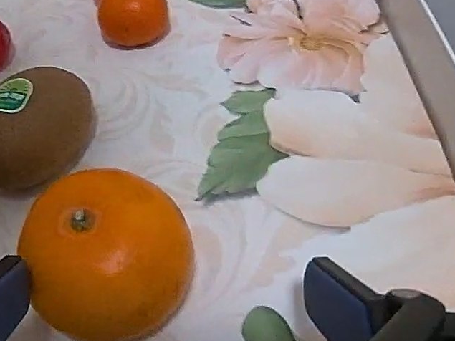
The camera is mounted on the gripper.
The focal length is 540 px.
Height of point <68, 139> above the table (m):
0.018
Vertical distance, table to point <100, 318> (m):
0.028
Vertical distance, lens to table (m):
0.173
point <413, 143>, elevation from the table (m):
0.000
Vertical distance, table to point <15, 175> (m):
0.018
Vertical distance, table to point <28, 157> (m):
0.023
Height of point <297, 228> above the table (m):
0.000
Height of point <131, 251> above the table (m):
0.040
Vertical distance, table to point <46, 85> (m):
0.033
